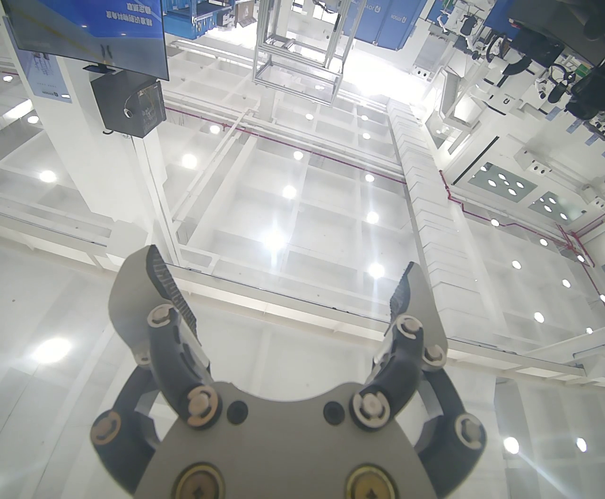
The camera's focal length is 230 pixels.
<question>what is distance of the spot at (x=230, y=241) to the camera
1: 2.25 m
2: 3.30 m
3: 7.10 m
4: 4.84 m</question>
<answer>2</answer>
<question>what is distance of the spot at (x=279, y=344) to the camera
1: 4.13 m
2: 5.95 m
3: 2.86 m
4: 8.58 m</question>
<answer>3</answer>
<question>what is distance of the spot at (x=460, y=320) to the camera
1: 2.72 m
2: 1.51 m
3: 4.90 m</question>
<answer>1</answer>
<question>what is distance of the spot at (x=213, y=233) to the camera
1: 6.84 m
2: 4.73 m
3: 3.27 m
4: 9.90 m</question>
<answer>3</answer>
